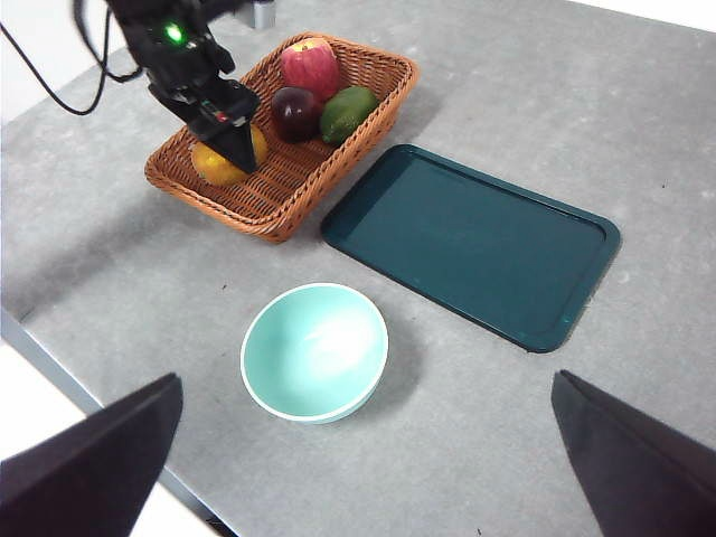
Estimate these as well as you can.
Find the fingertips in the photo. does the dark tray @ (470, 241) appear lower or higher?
higher

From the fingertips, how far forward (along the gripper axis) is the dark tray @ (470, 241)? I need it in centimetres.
37.5 centimetres

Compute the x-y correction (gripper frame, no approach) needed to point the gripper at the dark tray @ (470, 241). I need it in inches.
4.1 inches to the right / 3.4 inches down

